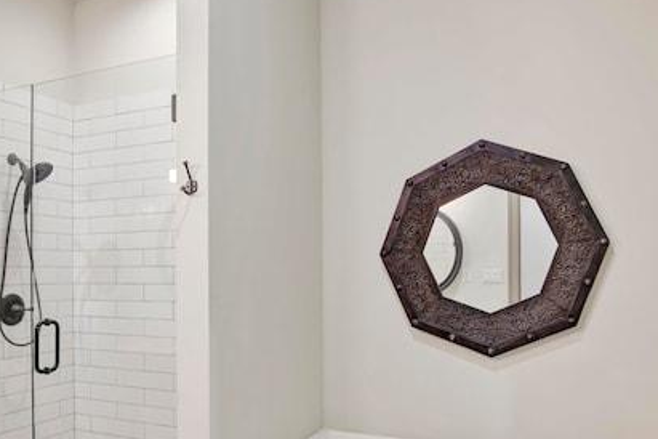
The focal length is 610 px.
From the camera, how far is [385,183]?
2.71 meters

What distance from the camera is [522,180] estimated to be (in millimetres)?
2511

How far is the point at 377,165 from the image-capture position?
108 inches

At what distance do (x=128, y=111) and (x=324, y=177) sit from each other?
91cm

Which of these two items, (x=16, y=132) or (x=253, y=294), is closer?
(x=253, y=294)

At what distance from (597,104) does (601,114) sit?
0.13 ft

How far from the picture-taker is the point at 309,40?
2.74 metres

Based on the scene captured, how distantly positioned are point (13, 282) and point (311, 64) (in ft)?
5.44

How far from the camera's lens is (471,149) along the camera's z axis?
2.59 metres

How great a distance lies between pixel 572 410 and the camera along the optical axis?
7.89 feet

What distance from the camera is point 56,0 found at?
11.0 feet

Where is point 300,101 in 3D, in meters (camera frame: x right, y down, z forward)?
(-0.13, -0.49, 2.63)

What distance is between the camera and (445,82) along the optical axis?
266 cm

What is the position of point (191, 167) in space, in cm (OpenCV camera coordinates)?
(-44, -17, 193)

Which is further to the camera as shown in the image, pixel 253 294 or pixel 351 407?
pixel 351 407

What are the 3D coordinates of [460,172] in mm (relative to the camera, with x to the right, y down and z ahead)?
(528, -188, 2594)

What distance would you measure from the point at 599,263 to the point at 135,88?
6.50 feet

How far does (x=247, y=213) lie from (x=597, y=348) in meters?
1.42

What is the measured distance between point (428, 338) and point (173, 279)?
1.10 meters

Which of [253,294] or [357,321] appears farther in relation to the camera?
[357,321]

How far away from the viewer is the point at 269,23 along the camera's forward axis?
2385mm
